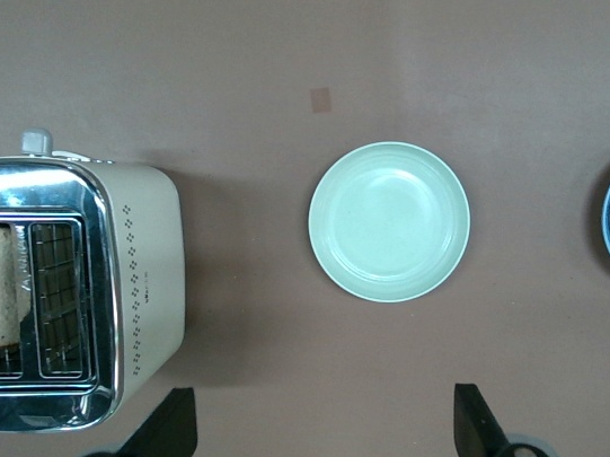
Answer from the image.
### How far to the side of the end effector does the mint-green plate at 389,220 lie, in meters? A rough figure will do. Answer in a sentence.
The off-center distance of the mint-green plate at 389,220 from the gripper centerline is 0.05 meters right.

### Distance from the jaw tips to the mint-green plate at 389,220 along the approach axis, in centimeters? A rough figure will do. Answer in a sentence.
Ignoring sideways offset, the mint-green plate at 389,220 is ahead of the fingertips along the approach axis by 40 centimeters.

